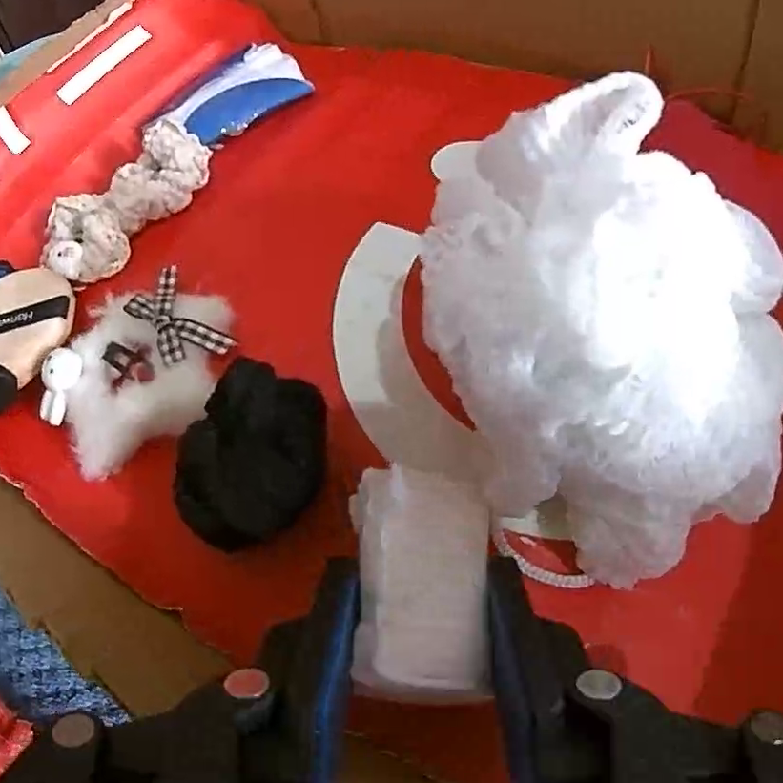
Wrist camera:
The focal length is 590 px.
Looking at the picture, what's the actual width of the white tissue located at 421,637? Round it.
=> 1 in.
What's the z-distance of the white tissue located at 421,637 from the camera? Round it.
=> 4 in.
